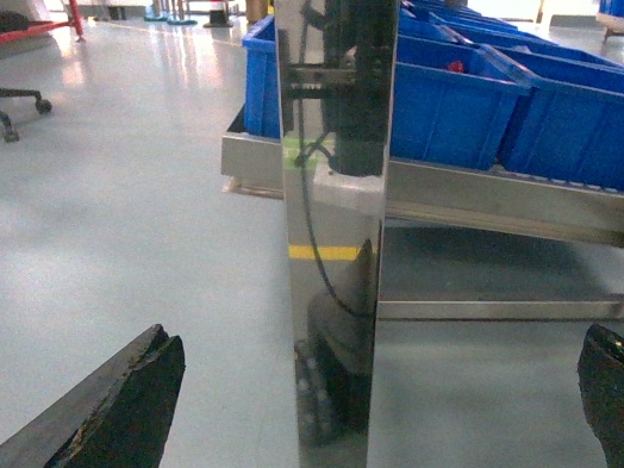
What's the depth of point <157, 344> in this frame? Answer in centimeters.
Estimated at 9.1 centimeters.
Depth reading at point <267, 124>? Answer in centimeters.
It's about 83.0 centimeters away.
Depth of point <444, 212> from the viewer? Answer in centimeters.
Approximately 84.6 centimeters.
